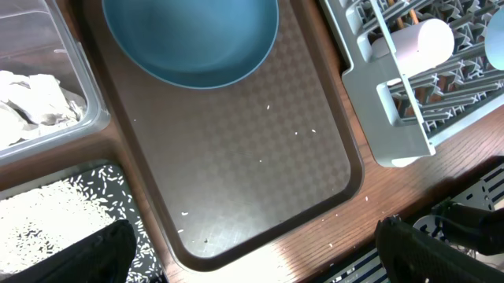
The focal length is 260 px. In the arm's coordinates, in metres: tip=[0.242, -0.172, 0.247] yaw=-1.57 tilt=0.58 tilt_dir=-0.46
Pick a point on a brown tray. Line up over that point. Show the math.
Brown tray: at (247, 157)
Spot straight below the gripper: (198, 177)
Error right in the picture ≈ 0.066 m
Error up in the picture ≈ 0.027 m
Picture right, in the arm's axes = (cos(yaw), sin(yaw)) = (cos(-1.57), sin(-1.57)) = (0.001, -1.000)
Picture up, in the arm's axes = (-sin(yaw), cos(yaw)) = (1.000, 0.001)
Move = error right × picture right + error up × picture up = 0.066 × (0.001, -1.000) + 0.027 × (1.000, 0.001) = (0.027, -0.066) m
Target = tip + move = (0.242, -0.172) + (0.027, -0.066) = (0.269, -0.238) m
Distance to move = √(0.027² + (-0.066)²) = 0.071 m
Lined up to begin with (within 0.02 m)? 0.071 ≥ 0.02, so no
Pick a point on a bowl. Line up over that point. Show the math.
Bowl: at (198, 42)
Spot straight below the gripper: (198, 177)
Error right in the picture ≈ -0.005 m
Error up in the picture ≈ 0.180 m
Picture right, in the arm's axes = (cos(yaw), sin(yaw)) = (cos(-1.57), sin(-1.57)) = (0.001, -1.000)
Picture up, in the arm's axes = (-sin(yaw), cos(yaw)) = (1.000, 0.001)
Move = error right × picture right + error up × picture up = -0.005 × (0.001, -1.000) + 0.180 × (1.000, 0.001) = (0.180, 0.005) m
Target = tip + move = (0.242, -0.172) + (0.180, 0.005) = (0.422, -0.167) m
Distance to move = √(0.180² + 0.005²) = 0.180 m
Lined up to begin with (within 0.02 m)? 0.180 ≥ 0.02, so no
